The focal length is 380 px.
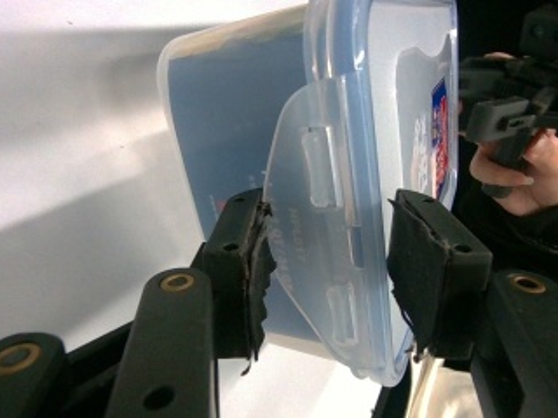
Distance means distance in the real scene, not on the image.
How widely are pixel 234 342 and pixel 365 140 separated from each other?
54 millimetres

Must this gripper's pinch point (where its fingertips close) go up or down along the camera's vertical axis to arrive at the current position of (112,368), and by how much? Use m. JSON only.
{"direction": "down", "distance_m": 0.021}

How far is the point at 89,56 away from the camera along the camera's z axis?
0.456 ft

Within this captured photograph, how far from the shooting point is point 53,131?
121 millimetres

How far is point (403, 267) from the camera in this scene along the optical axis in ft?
0.300

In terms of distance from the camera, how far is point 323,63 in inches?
3.32

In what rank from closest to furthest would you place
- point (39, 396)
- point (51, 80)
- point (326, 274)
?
1. point (39, 396)
2. point (326, 274)
3. point (51, 80)

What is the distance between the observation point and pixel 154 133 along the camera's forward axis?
15.1 centimetres

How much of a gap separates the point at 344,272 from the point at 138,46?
5.01 inches

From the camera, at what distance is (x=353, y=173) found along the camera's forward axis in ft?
0.295

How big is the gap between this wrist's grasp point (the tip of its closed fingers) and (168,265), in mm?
63

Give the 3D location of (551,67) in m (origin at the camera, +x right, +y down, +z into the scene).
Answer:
(0.205, -0.107, 0.273)

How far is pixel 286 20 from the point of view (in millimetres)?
96

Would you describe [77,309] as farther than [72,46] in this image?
No

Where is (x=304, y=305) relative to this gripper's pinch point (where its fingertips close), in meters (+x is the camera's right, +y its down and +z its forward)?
(-0.007, 0.024, 0.007)

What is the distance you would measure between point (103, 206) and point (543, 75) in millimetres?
305

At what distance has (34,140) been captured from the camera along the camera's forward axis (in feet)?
0.381

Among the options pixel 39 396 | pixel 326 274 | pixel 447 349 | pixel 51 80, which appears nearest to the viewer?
pixel 39 396

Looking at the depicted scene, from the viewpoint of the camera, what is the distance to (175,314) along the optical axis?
6.2 centimetres

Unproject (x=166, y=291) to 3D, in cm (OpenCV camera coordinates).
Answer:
(-2.0, 1.5, 6.8)

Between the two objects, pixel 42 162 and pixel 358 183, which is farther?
pixel 42 162

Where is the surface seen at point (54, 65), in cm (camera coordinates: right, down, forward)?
(-7.5, -4.8, 12.8)

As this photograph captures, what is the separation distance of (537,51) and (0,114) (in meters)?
0.337

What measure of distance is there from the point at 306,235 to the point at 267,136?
2.9 cm

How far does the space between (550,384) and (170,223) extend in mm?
125

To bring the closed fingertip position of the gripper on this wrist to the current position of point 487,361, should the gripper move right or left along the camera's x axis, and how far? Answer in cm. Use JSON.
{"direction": "right", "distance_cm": 2.4}

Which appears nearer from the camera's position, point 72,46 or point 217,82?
point 217,82
